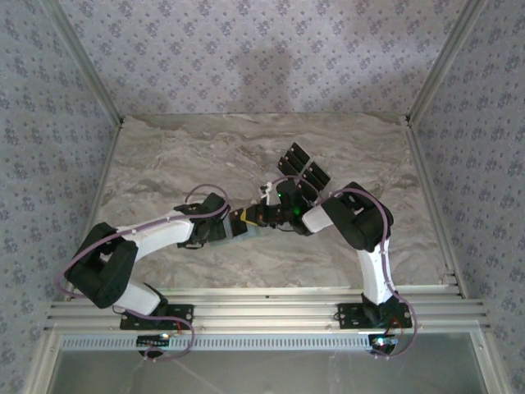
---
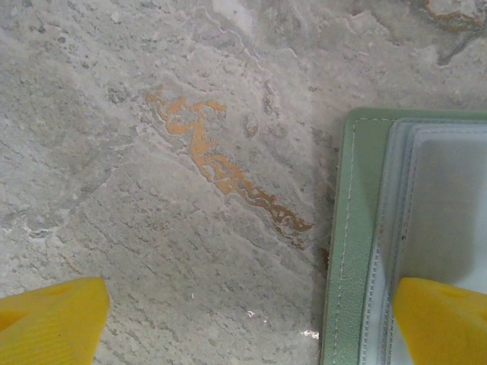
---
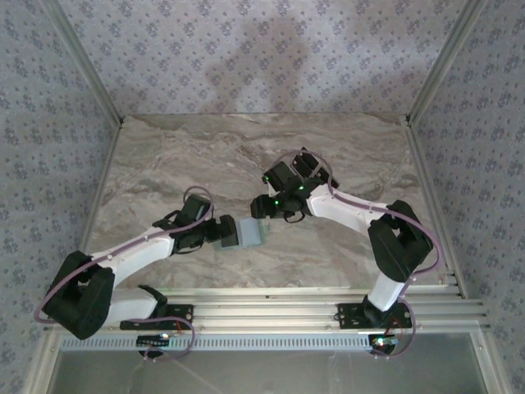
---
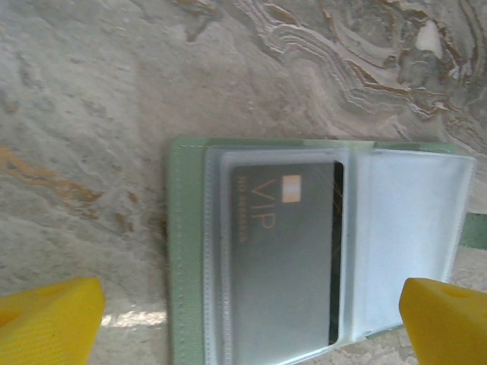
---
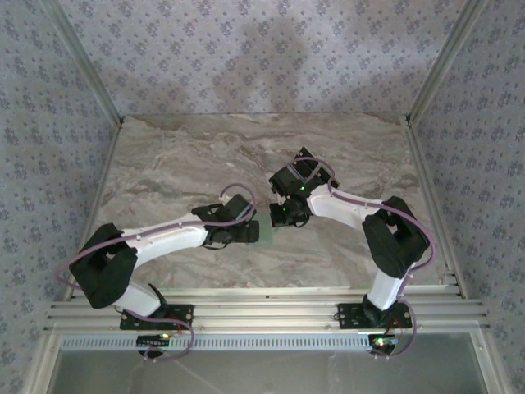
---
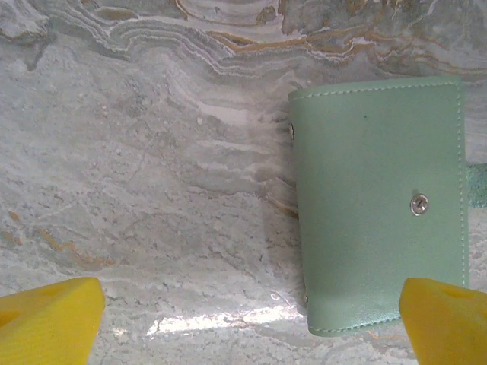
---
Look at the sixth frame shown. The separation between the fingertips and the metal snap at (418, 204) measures 0.082 metres.
